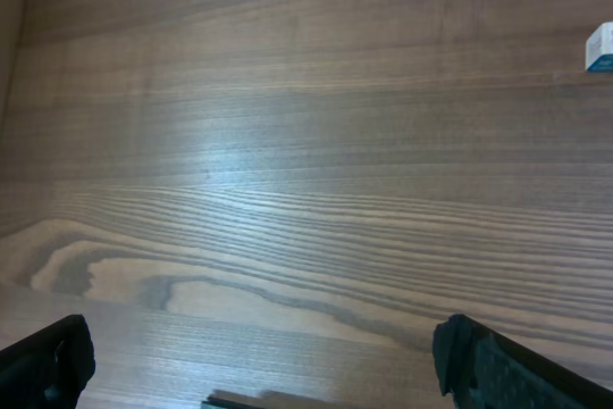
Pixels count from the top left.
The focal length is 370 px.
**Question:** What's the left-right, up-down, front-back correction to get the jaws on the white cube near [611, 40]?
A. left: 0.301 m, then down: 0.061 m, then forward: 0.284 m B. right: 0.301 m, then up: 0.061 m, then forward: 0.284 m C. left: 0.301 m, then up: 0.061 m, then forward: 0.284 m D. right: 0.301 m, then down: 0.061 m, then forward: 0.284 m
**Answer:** B

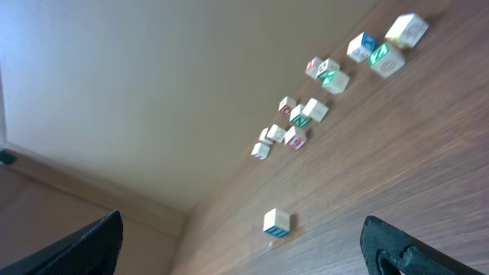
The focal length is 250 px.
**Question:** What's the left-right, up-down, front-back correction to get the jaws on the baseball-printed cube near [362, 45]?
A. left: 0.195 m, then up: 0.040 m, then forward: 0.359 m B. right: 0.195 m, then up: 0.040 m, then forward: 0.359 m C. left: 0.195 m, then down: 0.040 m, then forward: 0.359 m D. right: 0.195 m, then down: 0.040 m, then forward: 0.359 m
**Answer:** B

